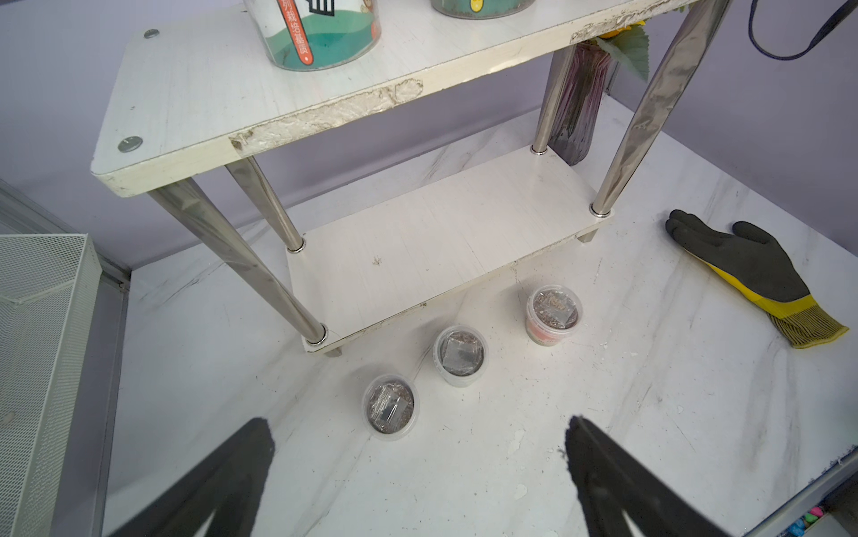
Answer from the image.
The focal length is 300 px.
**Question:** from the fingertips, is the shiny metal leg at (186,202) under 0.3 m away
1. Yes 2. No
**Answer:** 1

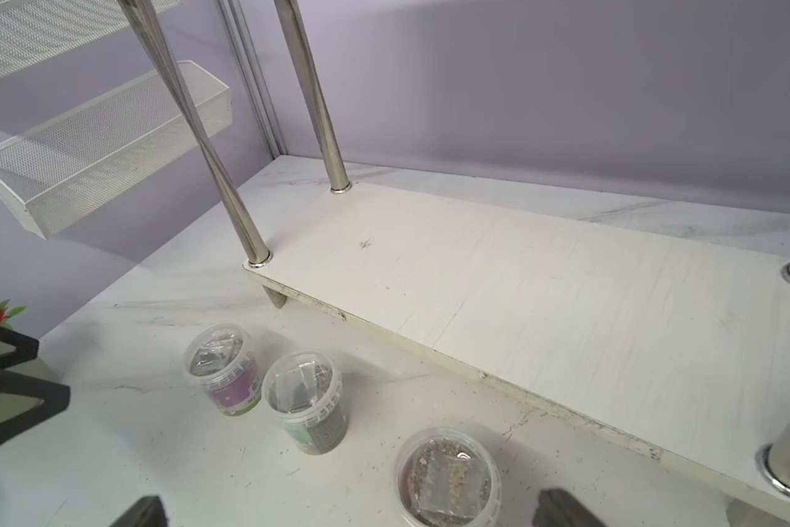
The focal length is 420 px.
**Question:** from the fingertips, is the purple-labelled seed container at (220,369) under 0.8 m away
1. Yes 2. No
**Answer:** 1

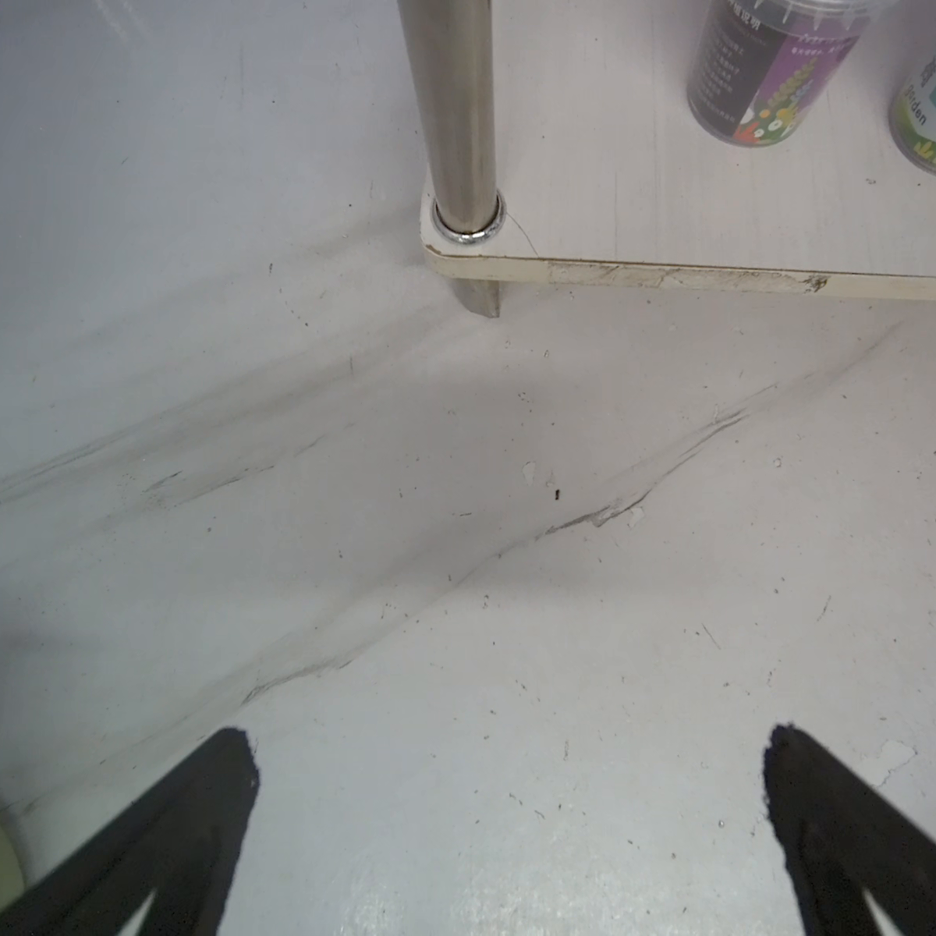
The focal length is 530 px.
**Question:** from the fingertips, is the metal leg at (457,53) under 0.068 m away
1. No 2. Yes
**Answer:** 1

